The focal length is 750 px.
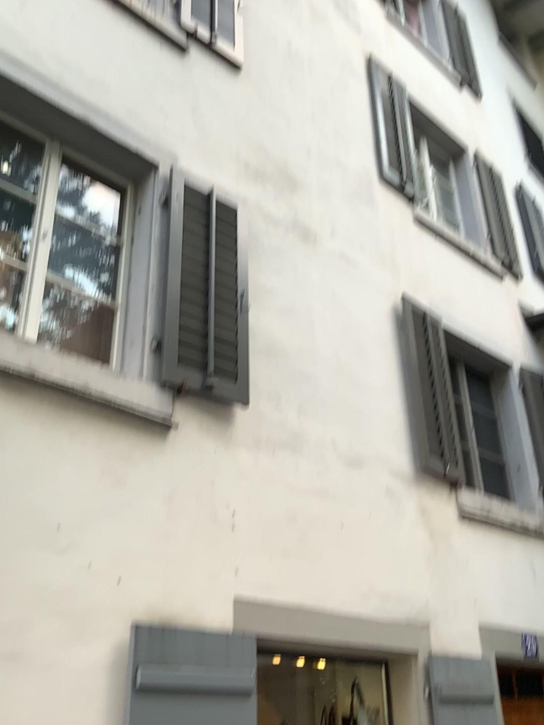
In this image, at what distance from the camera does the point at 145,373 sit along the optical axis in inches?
145

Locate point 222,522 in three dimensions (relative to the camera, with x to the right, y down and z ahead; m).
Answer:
(-0.25, 0.80, 3.70)

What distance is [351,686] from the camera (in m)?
4.42

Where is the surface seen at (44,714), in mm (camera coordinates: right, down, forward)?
(-843, 1304, 2733)

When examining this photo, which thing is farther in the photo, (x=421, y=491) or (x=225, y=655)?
(x=421, y=491)

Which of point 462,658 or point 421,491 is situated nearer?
point 462,658

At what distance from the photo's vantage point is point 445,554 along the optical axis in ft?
16.0

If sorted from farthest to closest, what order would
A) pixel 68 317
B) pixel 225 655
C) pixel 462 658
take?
pixel 462 658
pixel 68 317
pixel 225 655

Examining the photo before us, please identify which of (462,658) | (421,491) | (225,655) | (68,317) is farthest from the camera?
(421,491)

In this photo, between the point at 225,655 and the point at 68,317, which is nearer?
the point at 225,655

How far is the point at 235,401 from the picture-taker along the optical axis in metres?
4.02

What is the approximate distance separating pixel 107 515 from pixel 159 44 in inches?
120

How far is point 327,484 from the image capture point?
14.3 feet

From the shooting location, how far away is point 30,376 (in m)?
3.17

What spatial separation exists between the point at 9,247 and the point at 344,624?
8.76ft

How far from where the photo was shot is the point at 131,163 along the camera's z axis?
13.9 ft

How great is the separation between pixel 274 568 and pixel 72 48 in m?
3.01

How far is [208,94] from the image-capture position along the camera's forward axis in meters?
4.90

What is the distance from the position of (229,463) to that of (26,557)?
125cm

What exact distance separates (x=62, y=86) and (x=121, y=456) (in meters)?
2.01

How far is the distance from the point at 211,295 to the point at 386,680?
8.20 feet

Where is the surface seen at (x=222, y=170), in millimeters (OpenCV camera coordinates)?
(-313, -1207, 4693)

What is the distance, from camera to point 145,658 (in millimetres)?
3034
